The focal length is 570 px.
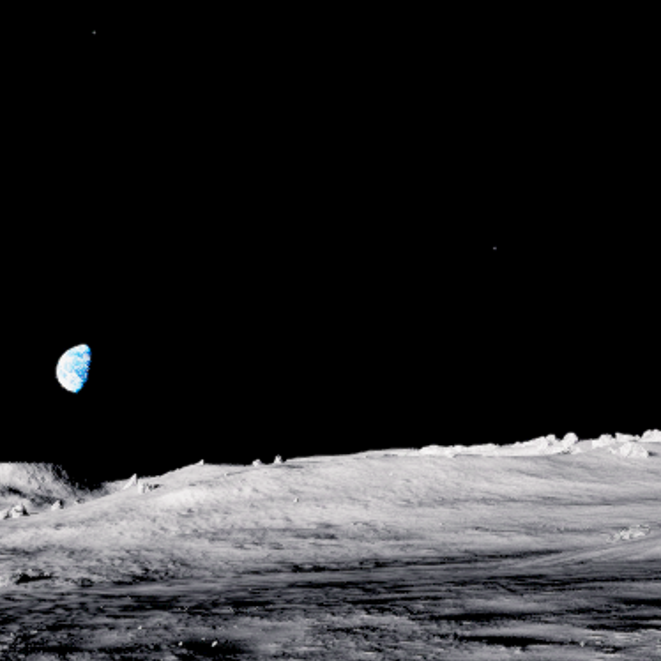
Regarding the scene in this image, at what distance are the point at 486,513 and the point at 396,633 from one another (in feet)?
168

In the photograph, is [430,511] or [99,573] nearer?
[99,573]

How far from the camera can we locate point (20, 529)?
227ft

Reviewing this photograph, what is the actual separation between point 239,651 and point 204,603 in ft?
17.4

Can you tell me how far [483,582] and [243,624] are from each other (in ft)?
13.4

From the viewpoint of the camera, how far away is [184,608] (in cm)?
825

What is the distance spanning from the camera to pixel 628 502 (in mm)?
54569

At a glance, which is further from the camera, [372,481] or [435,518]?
[372,481]

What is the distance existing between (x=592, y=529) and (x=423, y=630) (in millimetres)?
42465

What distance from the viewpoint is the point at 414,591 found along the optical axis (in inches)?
314

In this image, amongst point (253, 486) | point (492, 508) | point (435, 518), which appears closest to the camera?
point (435, 518)

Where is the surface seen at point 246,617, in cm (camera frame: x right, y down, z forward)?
(-104, 362, 651)

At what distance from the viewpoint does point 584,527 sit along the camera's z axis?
140 ft

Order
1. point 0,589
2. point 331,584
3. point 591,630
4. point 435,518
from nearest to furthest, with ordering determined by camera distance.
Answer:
point 591,630, point 331,584, point 0,589, point 435,518

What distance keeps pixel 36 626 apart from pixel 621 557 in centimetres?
971

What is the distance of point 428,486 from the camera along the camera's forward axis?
68649 mm

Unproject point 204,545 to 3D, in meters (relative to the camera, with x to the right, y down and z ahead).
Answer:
(-10.94, 18.96, 45.55)

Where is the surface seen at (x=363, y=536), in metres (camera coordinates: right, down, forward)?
(2.42, 17.20, 44.93)

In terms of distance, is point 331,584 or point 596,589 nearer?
point 596,589

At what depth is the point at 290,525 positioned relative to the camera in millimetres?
53249

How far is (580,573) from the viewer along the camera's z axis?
8406mm

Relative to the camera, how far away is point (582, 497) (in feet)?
195

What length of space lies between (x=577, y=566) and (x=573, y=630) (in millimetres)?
6225
